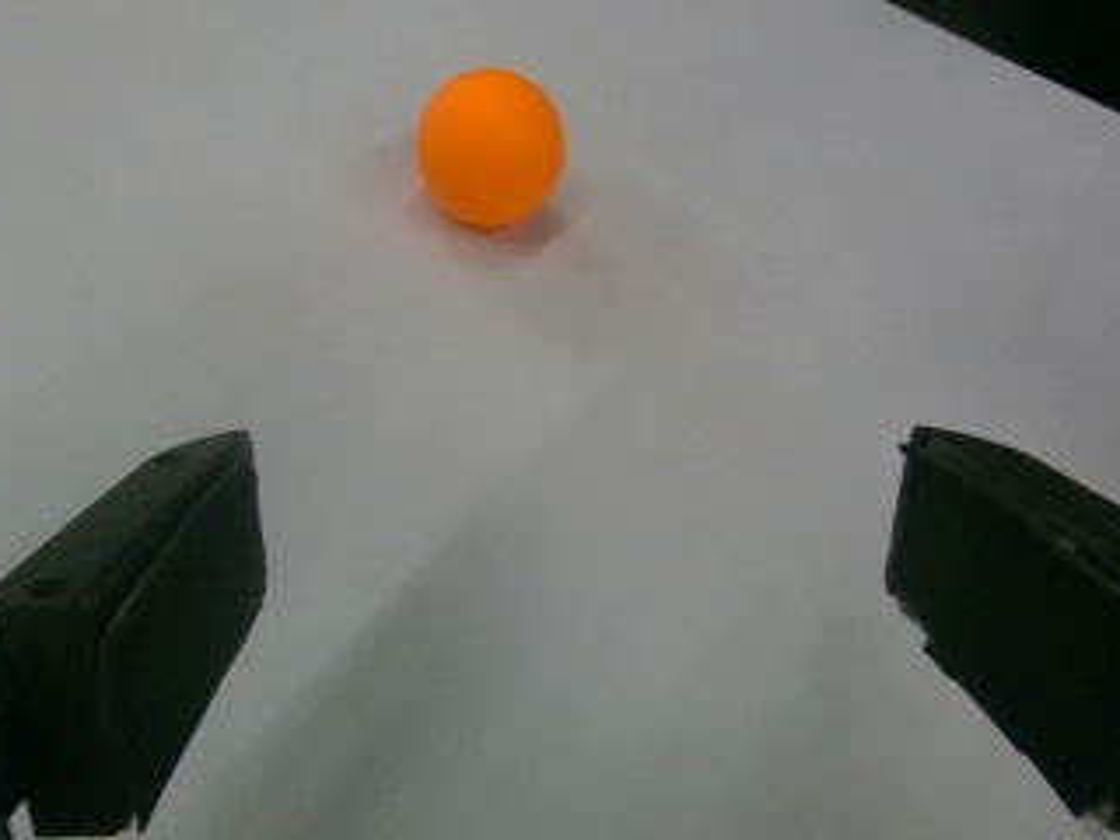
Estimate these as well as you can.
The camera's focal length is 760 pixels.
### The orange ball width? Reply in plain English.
My estimate is 38 mm.

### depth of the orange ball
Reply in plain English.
Depth: 188 mm.

